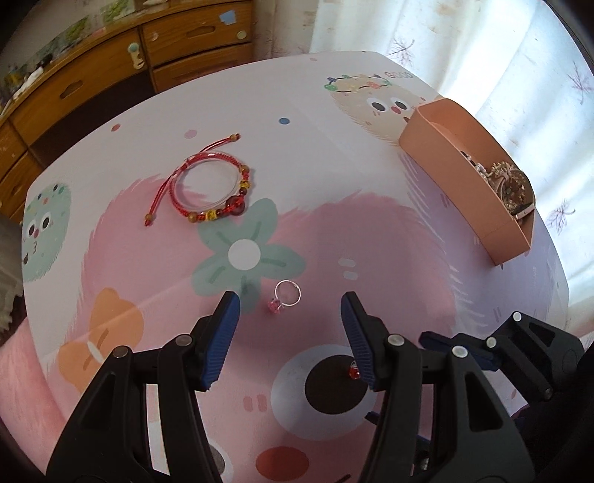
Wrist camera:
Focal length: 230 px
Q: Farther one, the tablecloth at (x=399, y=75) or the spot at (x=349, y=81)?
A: the tablecloth at (x=399, y=75)
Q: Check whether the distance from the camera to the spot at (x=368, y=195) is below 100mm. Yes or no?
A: no
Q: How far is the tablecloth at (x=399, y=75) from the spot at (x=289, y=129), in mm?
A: about 292mm
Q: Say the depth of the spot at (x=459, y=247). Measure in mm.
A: about 168mm
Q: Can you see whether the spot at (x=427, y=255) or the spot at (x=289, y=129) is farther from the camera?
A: the spot at (x=289, y=129)
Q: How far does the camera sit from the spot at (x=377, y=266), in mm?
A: about 152mm
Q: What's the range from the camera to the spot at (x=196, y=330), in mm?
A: about 85mm
